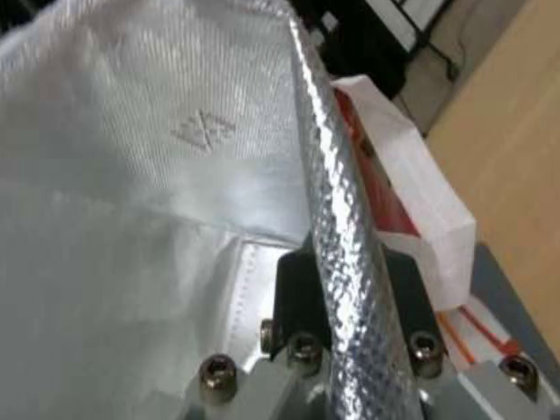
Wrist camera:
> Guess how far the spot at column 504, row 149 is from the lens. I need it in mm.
Maybe 521 mm.
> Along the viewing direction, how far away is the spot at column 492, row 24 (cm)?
208.0 cm.
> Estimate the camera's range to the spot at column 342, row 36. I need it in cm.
Maybe 253.9 cm.
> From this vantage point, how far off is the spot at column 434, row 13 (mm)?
I'd estimate 2598 mm.
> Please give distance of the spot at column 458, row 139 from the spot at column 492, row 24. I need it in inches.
69.5 in or so.
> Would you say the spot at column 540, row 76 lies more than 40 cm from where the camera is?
yes
